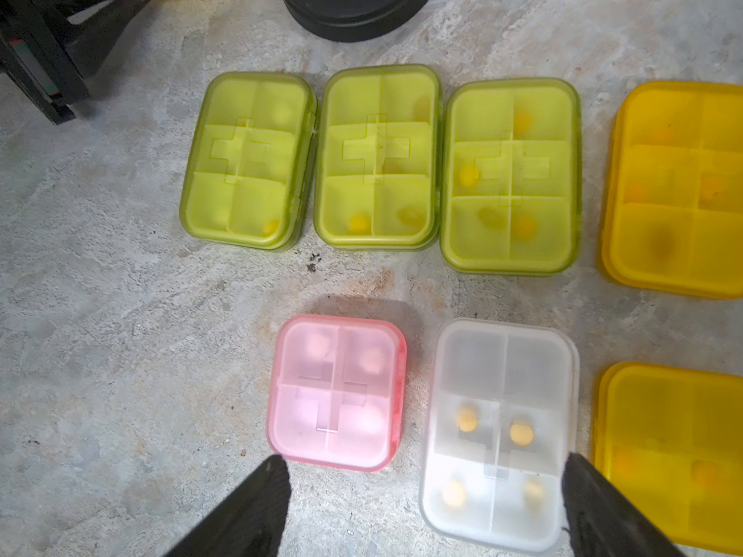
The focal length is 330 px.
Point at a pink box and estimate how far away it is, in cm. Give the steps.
Location: (338, 374)
Opposite edges: (271, 384), (403, 399)
Span in pixels = √((403 − 271)² + (399 − 384)²) = 133 px
Real span ≈ 7.0 cm
Distance from the camera = focal length × real span ÷ span in pixels = 330 × 7.0 ÷ 133 = 17.4 cm
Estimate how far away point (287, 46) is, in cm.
22.6
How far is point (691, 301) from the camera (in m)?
0.174
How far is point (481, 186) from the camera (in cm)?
17.5
